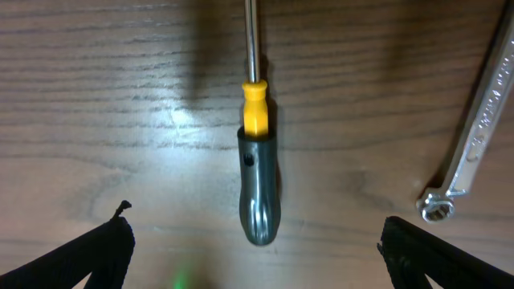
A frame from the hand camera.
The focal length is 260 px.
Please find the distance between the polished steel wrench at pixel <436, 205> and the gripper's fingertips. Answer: 11.8 centimetres, roughly.
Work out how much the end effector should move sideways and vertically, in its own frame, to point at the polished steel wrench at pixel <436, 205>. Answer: It's 10.5 centimetres to the right and 2.3 centimetres down.
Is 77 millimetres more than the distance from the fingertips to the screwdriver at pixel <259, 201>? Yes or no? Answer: yes
